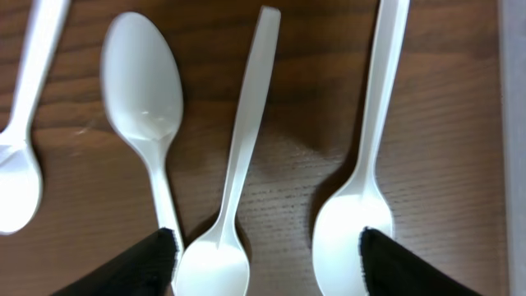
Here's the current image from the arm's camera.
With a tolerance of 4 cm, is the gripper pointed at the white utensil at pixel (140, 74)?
no
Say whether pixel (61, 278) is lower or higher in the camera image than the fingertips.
In the camera image, pixel (61, 278) appears lower than the fingertips.
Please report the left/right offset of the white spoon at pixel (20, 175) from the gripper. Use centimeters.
Maybe 12.5 cm left.
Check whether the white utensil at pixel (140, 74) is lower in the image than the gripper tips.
No.
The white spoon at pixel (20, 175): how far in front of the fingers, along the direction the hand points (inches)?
1.8 in forward.
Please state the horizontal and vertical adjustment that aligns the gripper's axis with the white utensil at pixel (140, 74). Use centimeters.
Go 5.6 cm left and 4.9 cm up.
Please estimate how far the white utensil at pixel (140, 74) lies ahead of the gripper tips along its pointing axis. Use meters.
I'd say 0.053 m.
